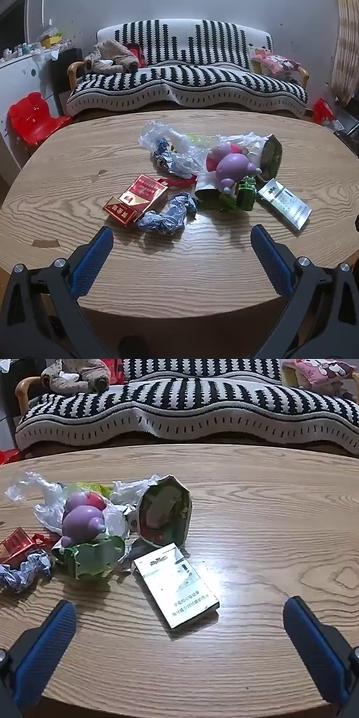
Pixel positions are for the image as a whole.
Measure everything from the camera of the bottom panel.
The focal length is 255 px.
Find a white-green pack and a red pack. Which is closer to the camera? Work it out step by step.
White-green pack: pixel (176, 585), depth ≈ 27.4 cm
Red pack: pixel (7, 547), depth ≈ 31.4 cm
Comparison: 27.4 < 31.4
Closer: white-green pack
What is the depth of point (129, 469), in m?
0.500
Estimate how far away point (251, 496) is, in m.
0.413
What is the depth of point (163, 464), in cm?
50.6
